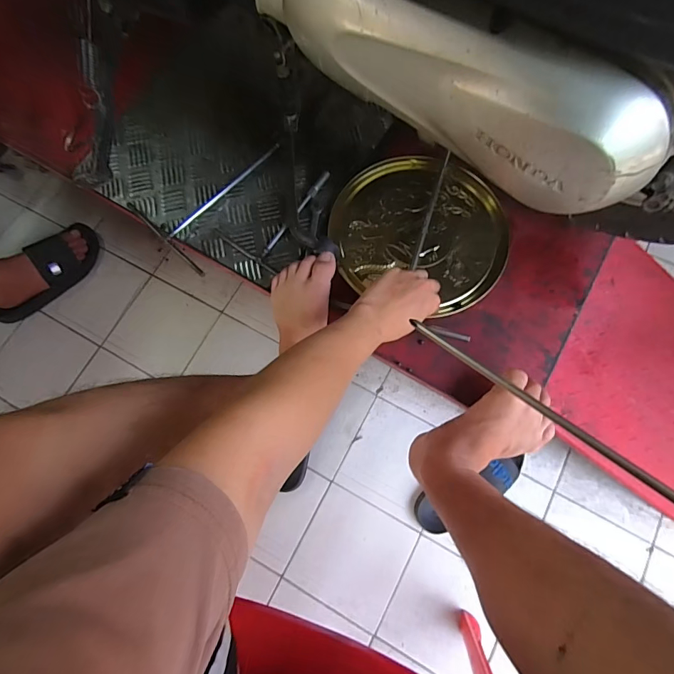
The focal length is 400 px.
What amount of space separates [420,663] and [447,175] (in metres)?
0.845

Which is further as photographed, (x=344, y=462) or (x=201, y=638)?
(x=344, y=462)

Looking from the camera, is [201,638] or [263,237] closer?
[201,638]

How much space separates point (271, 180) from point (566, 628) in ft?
2.097

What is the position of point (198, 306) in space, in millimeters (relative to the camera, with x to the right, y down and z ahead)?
(-321, -70, 935)

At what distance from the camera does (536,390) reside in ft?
1.626

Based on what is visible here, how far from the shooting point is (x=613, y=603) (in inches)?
10.79

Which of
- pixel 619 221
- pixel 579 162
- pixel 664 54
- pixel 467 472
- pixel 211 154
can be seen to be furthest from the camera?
pixel 211 154

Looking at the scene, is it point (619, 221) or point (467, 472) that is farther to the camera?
point (619, 221)

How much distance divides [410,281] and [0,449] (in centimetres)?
40.5

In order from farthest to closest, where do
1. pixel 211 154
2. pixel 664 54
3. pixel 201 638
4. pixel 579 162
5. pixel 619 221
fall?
1. pixel 211 154
2. pixel 619 221
3. pixel 579 162
4. pixel 664 54
5. pixel 201 638

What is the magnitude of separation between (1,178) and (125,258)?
0.425 m

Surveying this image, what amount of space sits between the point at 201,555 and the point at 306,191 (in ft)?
1.850

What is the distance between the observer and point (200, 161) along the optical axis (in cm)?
66.3

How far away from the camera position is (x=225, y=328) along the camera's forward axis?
926 millimetres

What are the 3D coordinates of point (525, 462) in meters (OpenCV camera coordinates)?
(0.381, 0.254, 0.816)

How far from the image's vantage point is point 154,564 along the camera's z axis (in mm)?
169

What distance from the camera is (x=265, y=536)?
783mm

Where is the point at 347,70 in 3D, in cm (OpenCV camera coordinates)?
(1.0, -24.6, 37.4)

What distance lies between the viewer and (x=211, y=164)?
66.2 cm

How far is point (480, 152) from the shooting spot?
1.181ft

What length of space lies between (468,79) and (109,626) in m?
0.396

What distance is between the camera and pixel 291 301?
52.8cm
